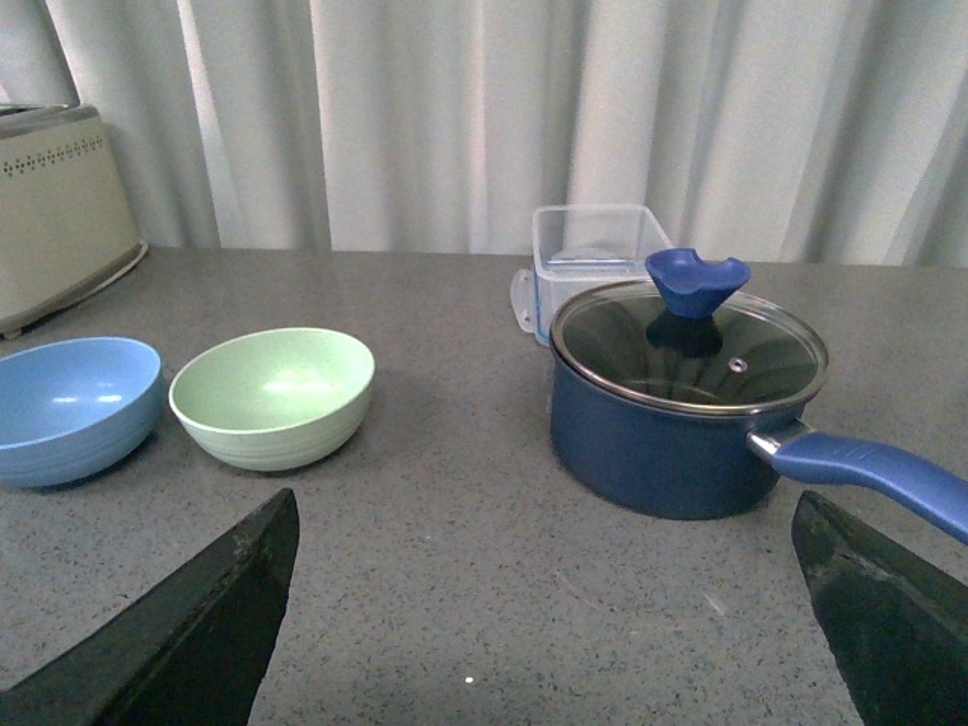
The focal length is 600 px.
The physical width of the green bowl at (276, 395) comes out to 12.6 cm.
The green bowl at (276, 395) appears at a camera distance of 46.3 cm.
